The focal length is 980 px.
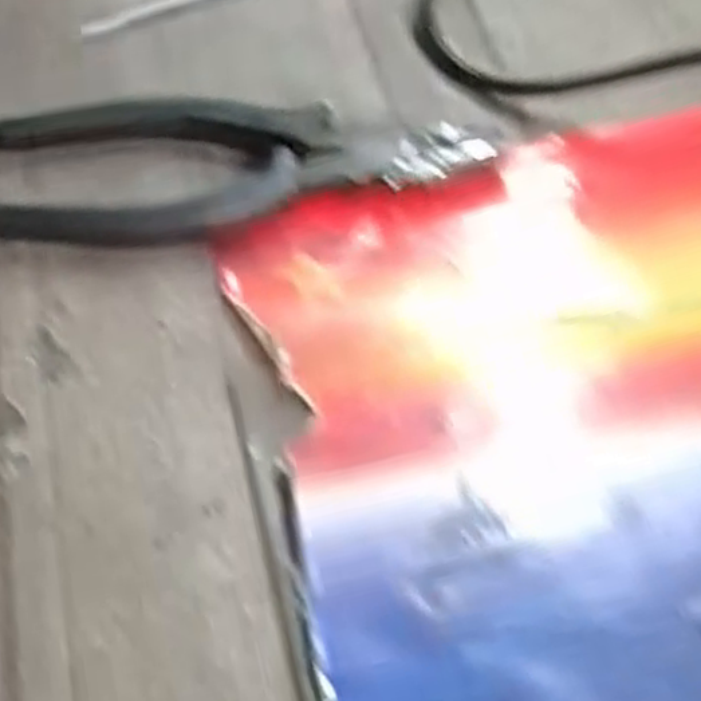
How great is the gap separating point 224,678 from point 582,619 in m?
0.09

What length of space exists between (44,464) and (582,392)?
15.1 centimetres

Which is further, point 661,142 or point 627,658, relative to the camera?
point 661,142

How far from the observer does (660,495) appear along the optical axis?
0.915 ft

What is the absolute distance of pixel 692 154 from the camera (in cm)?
33.3

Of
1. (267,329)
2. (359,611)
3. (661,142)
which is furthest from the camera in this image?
(661,142)

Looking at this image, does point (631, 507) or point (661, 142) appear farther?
point (661, 142)

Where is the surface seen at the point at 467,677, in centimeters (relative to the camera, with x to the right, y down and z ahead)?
(2.5, 7.7, 25.2)

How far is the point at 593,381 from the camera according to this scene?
0.961ft

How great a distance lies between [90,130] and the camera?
310 mm

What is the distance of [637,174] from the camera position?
0.33m

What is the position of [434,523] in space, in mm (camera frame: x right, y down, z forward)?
(20, 44, 268)

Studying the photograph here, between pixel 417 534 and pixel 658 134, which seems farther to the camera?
pixel 658 134

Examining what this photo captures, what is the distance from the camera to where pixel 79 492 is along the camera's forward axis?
0.869 feet

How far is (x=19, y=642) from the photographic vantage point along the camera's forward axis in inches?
9.65

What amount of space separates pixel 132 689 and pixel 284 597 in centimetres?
4.4

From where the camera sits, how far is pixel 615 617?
263 mm

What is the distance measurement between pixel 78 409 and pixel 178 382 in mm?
30

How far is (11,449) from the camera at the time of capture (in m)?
0.27

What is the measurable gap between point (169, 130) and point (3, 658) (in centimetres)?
16.8

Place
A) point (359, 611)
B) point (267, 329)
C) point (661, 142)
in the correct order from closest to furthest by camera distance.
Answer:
point (359, 611)
point (267, 329)
point (661, 142)

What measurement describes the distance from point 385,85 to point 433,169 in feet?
0.15

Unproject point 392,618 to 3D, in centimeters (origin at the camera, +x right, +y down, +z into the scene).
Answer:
(0.8, 6.5, 25.5)
